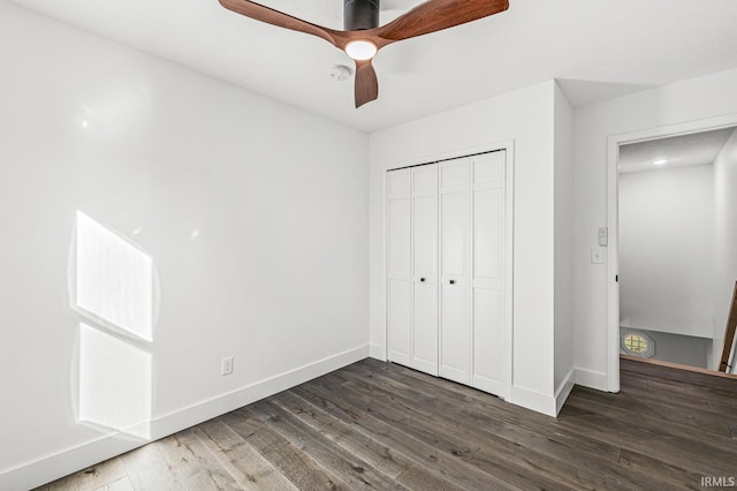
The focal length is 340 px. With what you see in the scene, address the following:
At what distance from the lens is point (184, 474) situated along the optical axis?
185 centimetres

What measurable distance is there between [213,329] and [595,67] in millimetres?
3257

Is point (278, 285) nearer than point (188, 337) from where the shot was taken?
No

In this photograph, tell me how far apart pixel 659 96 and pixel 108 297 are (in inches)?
163

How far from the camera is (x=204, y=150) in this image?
2.40 m

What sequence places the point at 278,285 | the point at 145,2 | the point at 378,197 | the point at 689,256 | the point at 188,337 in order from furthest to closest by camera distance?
1. the point at 689,256
2. the point at 378,197
3. the point at 278,285
4. the point at 188,337
5. the point at 145,2

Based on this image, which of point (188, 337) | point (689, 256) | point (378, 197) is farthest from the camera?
point (689, 256)

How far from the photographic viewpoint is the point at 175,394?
2256 mm

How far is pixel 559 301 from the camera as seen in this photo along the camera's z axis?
2621 mm

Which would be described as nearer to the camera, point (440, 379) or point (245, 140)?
point (245, 140)

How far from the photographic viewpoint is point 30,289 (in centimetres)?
175

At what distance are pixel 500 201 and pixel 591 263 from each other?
3.36 ft

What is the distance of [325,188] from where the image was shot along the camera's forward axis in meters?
3.23

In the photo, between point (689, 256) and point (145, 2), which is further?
point (689, 256)

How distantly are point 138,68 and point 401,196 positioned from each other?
231 centimetres

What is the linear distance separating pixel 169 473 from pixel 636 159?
20.2 feet

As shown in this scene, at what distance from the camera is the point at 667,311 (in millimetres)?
5426

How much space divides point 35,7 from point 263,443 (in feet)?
8.91

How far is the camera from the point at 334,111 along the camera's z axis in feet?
10.1

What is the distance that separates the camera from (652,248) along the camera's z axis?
18.1 ft

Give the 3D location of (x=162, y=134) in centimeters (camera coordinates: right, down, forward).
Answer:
(-134, -73, 220)

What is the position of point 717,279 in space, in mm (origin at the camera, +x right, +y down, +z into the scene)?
(4850, 471, 4672)

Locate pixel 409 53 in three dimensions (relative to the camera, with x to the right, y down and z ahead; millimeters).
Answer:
(262, -1227, 2154)
